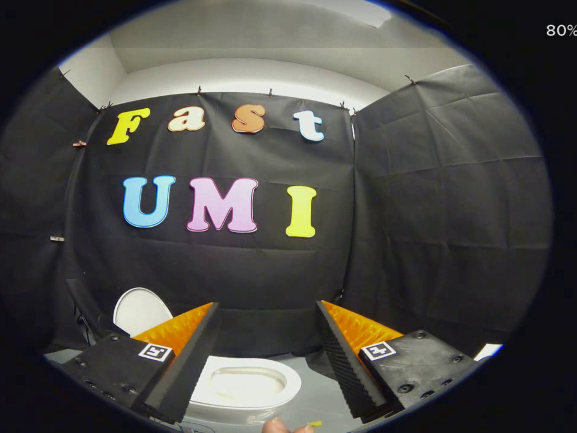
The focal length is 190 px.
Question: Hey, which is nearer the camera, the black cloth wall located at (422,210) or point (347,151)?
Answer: The black cloth wall located at (422,210).

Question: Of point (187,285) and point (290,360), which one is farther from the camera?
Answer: Point (290,360).

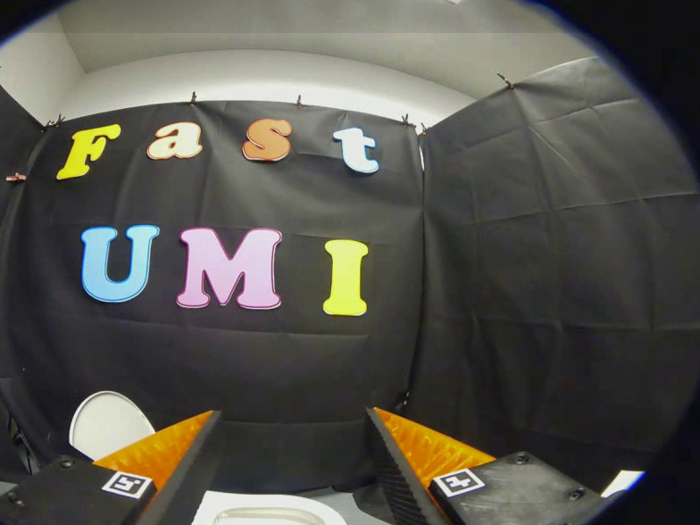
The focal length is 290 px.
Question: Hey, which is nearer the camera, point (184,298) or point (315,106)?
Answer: Point (184,298).

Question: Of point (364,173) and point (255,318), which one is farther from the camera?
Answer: Point (364,173).

